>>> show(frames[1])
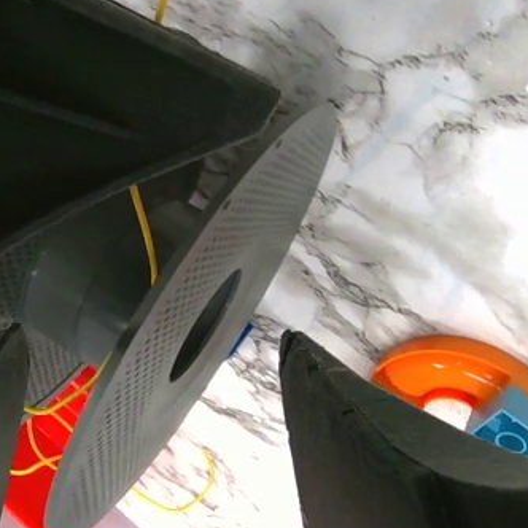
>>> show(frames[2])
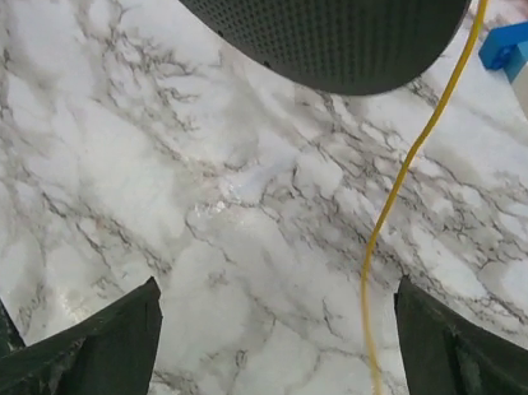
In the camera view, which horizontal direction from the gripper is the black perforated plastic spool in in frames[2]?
right

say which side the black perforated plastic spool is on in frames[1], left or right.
left

